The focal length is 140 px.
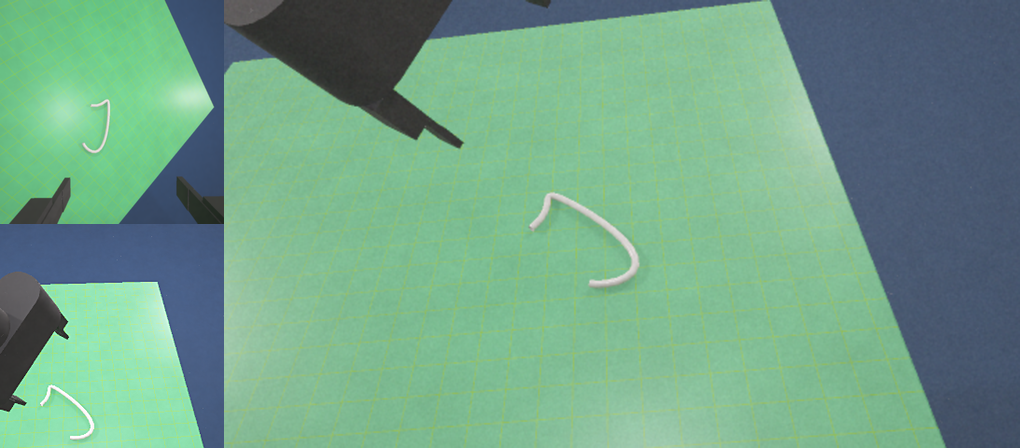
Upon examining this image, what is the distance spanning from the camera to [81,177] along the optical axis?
35.8 cm

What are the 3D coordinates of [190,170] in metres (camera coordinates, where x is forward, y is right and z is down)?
(1.550, 0.859, 0.631)

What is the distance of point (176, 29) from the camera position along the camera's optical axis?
0.467 m

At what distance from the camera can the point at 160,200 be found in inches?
54.68

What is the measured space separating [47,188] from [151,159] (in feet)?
0.972

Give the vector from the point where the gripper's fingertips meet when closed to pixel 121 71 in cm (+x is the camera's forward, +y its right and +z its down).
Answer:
(26.0, 1.7, -17.9)

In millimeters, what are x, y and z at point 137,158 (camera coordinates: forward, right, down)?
(425, 76, 139)

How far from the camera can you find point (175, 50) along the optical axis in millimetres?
470

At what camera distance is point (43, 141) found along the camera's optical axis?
0.320 meters

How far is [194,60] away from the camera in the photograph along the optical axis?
59.35 inches

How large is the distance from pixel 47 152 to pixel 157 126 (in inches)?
12.63

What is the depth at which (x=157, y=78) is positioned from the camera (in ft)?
1.454

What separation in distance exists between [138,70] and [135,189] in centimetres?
35.1

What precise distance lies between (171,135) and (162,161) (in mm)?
93

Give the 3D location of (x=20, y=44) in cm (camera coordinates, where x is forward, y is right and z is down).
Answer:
(29.6, -18.9, -13.9)

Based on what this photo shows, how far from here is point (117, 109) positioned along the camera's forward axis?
15.44 inches

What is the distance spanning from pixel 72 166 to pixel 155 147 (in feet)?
0.835

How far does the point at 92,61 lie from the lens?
1.176 ft

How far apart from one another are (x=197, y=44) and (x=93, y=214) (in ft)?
5.854
